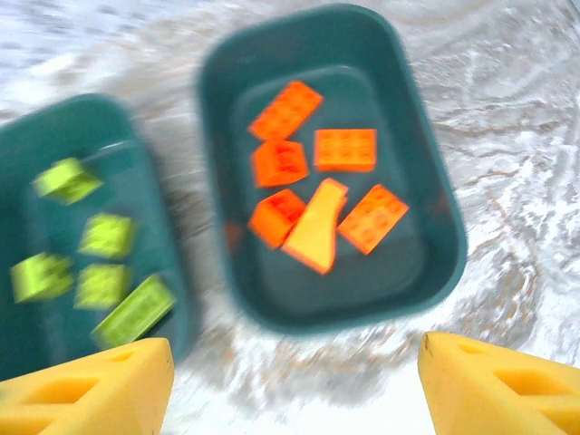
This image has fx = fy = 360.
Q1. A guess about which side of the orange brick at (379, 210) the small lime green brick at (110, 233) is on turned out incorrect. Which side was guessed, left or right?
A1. right

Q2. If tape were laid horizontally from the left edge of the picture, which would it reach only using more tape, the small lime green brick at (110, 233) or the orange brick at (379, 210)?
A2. the orange brick

